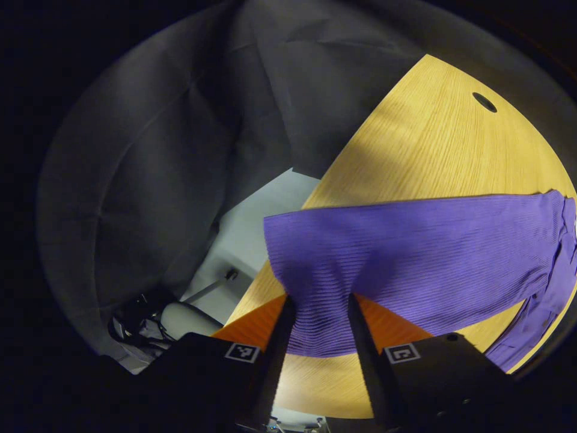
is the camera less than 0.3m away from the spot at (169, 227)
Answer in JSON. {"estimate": false}
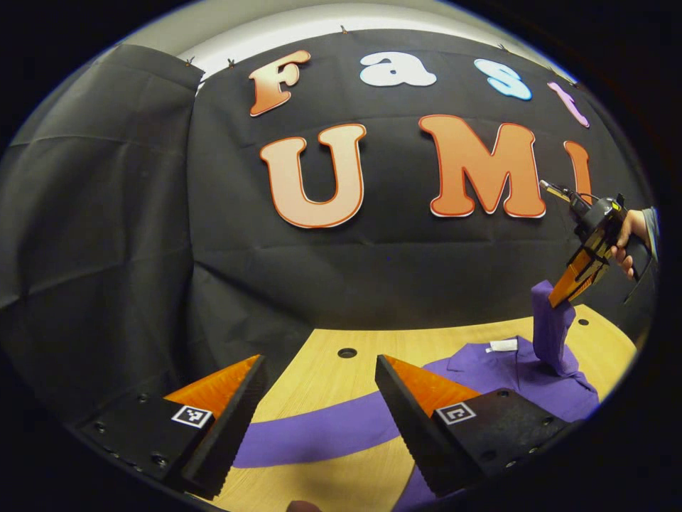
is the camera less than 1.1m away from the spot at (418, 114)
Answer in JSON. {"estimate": true}
